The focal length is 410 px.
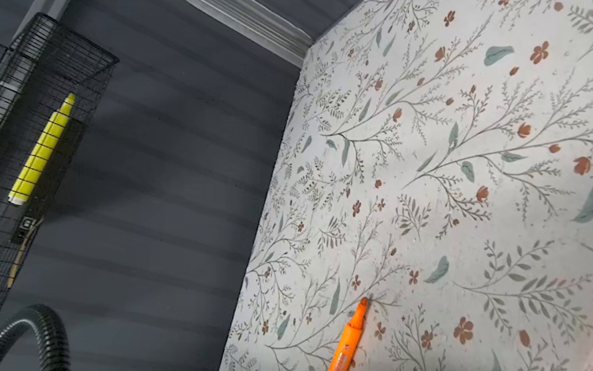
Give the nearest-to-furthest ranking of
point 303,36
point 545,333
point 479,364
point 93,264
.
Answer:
point 545,333, point 479,364, point 93,264, point 303,36

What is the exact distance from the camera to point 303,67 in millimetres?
774

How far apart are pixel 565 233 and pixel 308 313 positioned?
0.303 metres

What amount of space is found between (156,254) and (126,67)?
0.909 feet

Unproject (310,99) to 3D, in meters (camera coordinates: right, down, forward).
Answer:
(0.027, -0.133, 0.687)

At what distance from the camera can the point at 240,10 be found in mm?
786

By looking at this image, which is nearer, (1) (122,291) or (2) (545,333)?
(2) (545,333)

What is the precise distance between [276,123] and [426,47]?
0.415 metres

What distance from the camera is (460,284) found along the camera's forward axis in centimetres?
28.5

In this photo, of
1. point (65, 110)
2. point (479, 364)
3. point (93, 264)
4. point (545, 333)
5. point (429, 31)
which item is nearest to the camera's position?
point (545, 333)

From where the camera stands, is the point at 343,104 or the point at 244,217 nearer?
the point at 343,104

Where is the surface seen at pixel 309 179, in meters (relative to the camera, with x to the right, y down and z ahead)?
(0.022, -0.008, 0.587)

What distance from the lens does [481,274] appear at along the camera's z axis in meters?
0.270

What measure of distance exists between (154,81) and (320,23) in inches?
11.97

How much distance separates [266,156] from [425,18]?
41.0 centimetres

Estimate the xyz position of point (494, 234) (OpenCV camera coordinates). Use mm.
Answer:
(139, 33, 271)

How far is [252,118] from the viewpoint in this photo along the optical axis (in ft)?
2.571

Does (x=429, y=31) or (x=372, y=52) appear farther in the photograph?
(x=372, y=52)

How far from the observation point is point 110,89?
27.40 inches

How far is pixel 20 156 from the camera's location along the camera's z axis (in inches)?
24.67

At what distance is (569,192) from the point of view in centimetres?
22.8

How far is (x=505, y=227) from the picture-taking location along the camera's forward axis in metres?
0.264

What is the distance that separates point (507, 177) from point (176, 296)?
1.804 feet
